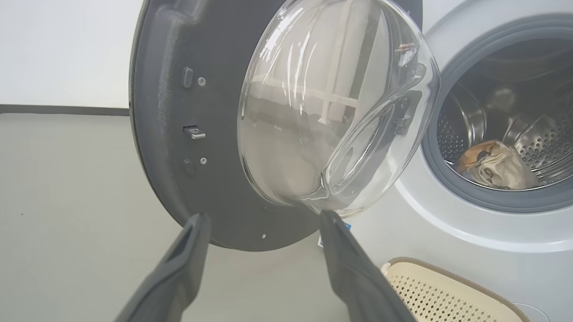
how far away is the grey floor seen at column 25, row 227 from the camera in this shot
(A) 65 centimeters
(B) 93 centimeters
Answer:
(A) 65 centimeters
Tell me the distance between the camera and the clothes seen at column 497, row 166.
(A) 209 centimeters
(B) 30 centimeters
(C) 58 centimeters
(D) 110 centimeters
Answer:
(C) 58 centimeters
Which is closer to the camera if you compare the basket seen at column 452, row 311 and the washing machine door seen at column 166, row 114?
(A) the washing machine door
(B) the basket
Answer:
(A) the washing machine door
Estimate how far the spot at pixel column 368, row 32 lies from the clothes seen at column 497, row 166 in the physical scene.
(A) 47 centimeters
(B) 91 centimeters
Answer:
(A) 47 centimeters
What's the distance from my viewpoint to the spot at pixel column 435, row 231?
(A) 111 centimeters
(B) 59 centimeters
(C) 209 centimeters
Answer:
(B) 59 centimeters
So how far away from us is the spot at pixel column 457, row 229 in this picture?
(A) 94 centimeters
(B) 58 centimeters
Answer:
(B) 58 centimeters
